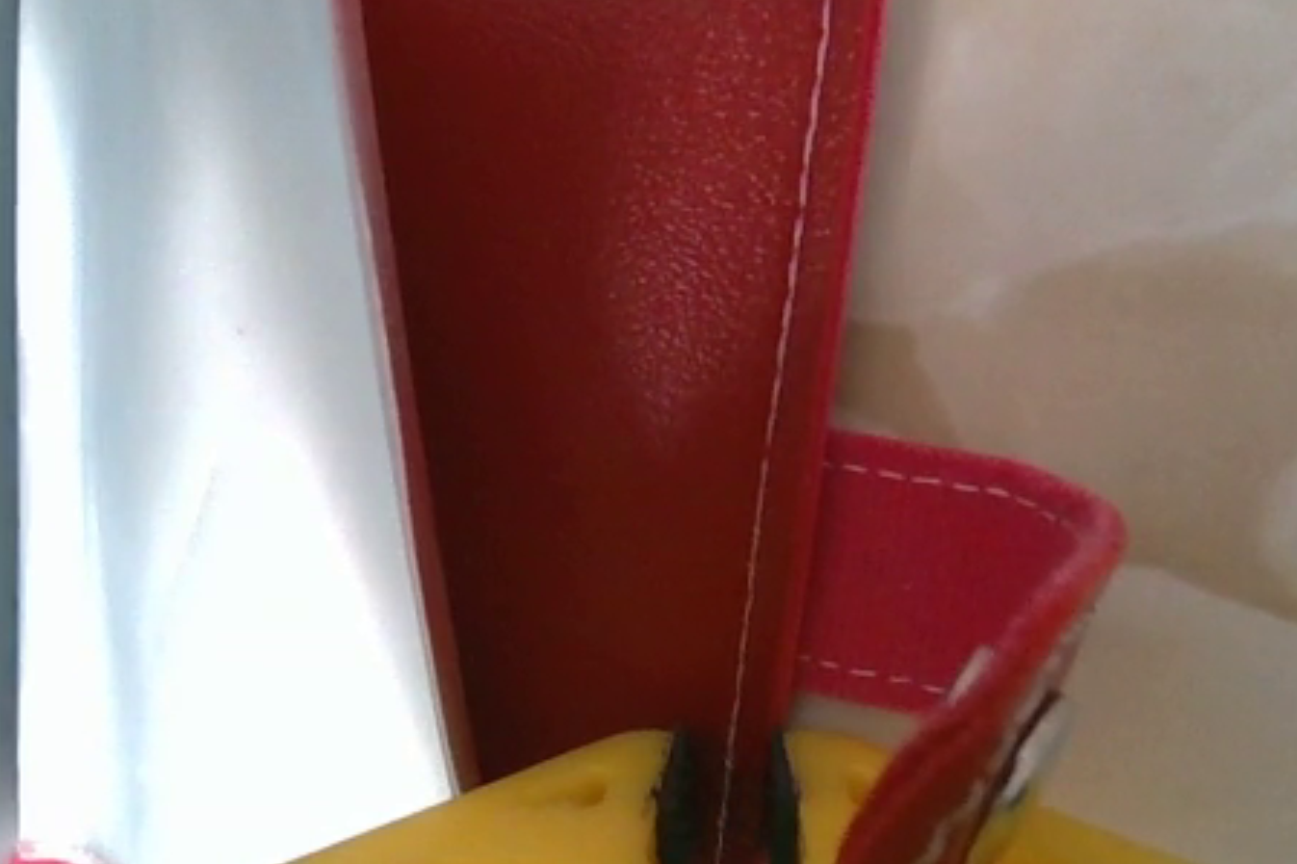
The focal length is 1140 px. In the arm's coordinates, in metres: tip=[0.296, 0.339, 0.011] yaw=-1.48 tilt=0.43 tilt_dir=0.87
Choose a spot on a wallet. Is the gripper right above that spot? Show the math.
Wallet: at (625, 24)
Spot straight below the gripper: (733, 785)
Error right in the image ≈ -0.008 m
Error up in the image ≈ 0.061 m
Image right, in the arm's axes = (cos(yaw), sin(yaw)) = (cos(-1.48), sin(-1.48)) = (0.091, -0.996)
Image up, in the arm's axes = (-sin(yaw), cos(yaw)) = (0.996, 0.091)
Move = error right × image right + error up × image up = -0.008 × (0.091, -0.996) + 0.061 × (0.996, 0.091) = (0.060, 0.014) m
New position = tip + move = (0.296, 0.339) + (0.060, 0.014) = (0.356, 0.353) m
Length of the move = √(0.060² + 0.014²) = 0.062 m
Lined up (within 0.02 m)? 0.062 ≥ 0.02, so no
